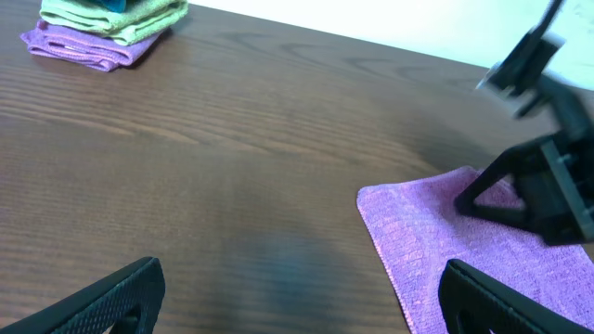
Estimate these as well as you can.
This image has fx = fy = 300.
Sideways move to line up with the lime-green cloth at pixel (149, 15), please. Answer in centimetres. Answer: About 19.4 centimetres left, I think.
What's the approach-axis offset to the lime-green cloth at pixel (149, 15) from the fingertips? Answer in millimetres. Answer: Roughly 362 millimetres ahead of the tips.
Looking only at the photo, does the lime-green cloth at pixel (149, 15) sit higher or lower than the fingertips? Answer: The lime-green cloth at pixel (149, 15) is higher in the photo.
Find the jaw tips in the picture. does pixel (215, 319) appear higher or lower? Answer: Pixel (215, 319) is lower in the picture.
